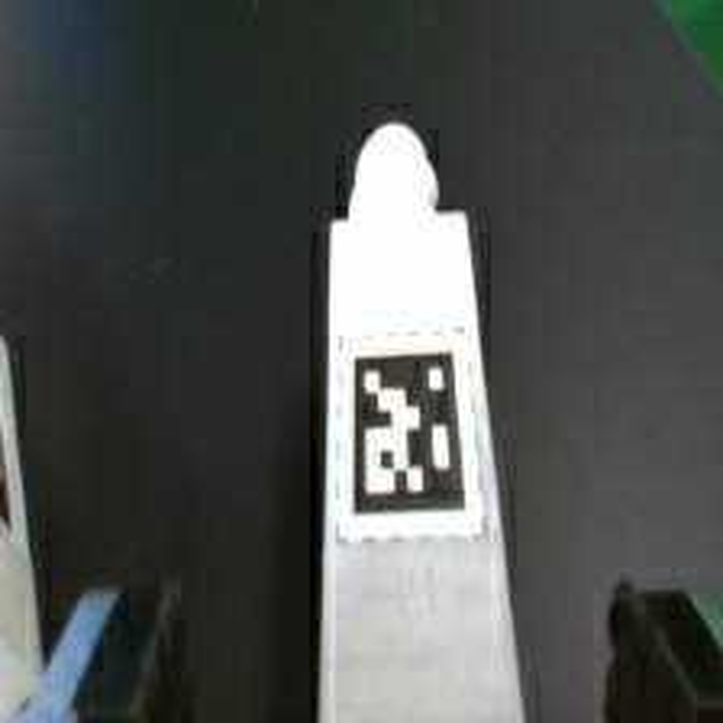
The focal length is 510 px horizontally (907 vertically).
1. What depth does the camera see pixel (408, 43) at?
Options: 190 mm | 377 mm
190 mm
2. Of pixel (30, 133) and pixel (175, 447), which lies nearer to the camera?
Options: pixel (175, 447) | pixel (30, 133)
pixel (175, 447)
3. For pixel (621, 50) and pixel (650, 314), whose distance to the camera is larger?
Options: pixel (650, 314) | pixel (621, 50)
pixel (621, 50)
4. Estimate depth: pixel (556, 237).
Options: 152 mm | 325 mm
152 mm
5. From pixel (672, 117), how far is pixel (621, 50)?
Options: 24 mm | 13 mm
24 mm
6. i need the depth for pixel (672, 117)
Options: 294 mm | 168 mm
168 mm
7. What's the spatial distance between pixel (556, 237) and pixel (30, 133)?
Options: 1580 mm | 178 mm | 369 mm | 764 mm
178 mm
